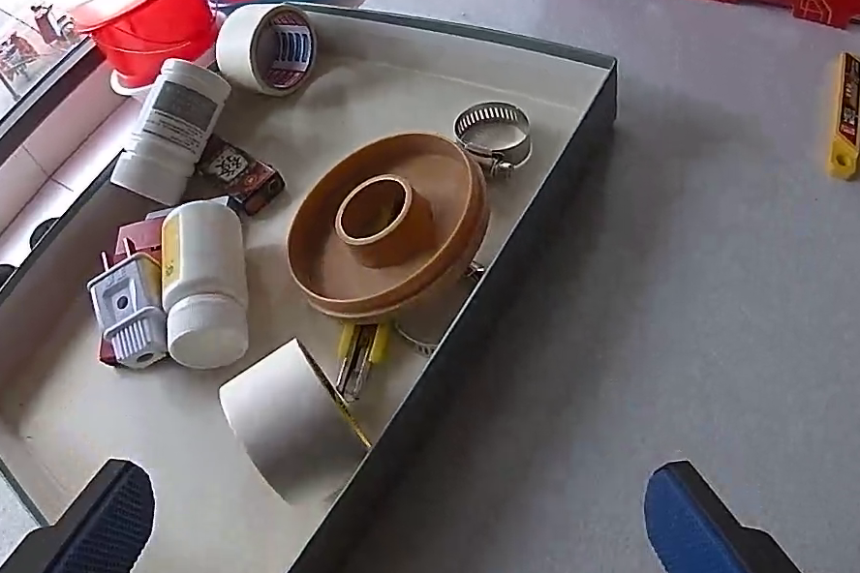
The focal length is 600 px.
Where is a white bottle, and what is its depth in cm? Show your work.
Location: (199, 236)
Edges: (162, 285), (246, 283)
Size in pixels = sqrt((246 - 162)^2 + (285 - 283)^2) = 84 px
Physical size ≈ 3.2 cm
Depth = focal length * physical size / size in pixels = 600 * 3.2 / 84 = 22.9 cm
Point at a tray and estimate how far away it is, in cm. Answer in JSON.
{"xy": [232, 563], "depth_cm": 18.8}
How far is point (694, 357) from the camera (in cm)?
19.4
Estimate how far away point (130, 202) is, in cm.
28.8
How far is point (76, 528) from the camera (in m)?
0.08
